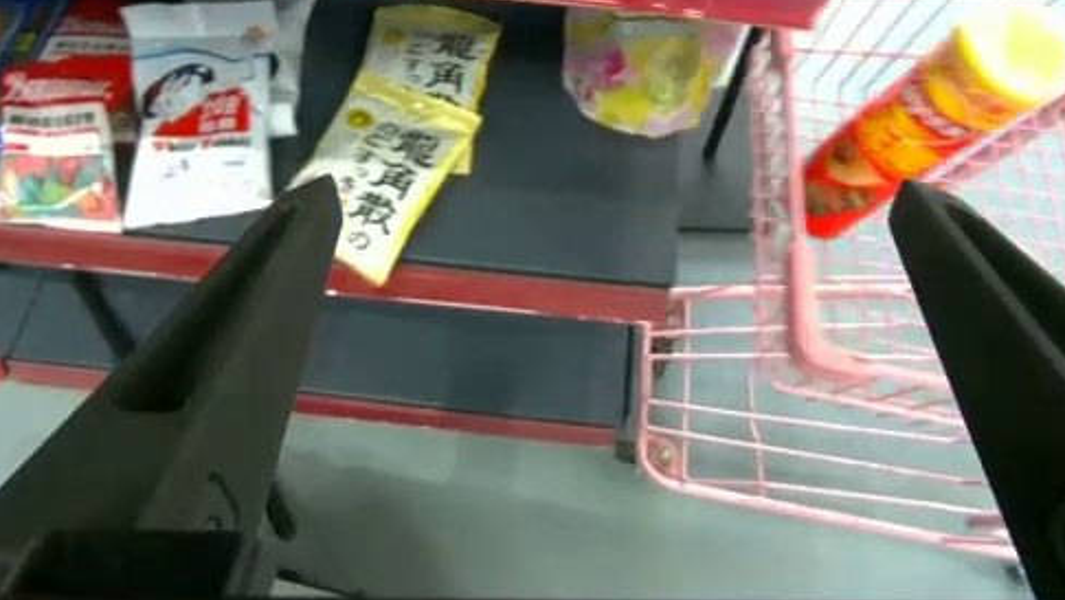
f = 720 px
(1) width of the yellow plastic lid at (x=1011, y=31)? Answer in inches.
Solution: 2.6
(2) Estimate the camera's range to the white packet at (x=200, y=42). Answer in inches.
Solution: 26.8
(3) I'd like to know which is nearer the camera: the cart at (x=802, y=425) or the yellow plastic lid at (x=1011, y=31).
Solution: yellow plastic lid
